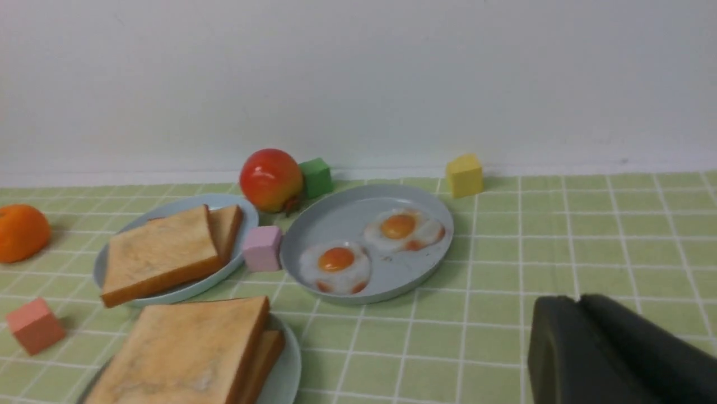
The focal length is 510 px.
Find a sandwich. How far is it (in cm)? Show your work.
Pixel: (185, 350)
Opposite edges: (120, 350), (282, 350)
Size in pixels = 282 − 120 = 162 px
Physical size ≈ 13.3 cm
Depth = focal length × physical size / size in pixels = 510 × 13.3 / 162 = 41.9 cm
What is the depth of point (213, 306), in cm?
45.1
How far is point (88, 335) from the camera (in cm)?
50.9
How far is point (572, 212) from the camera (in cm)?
54.6
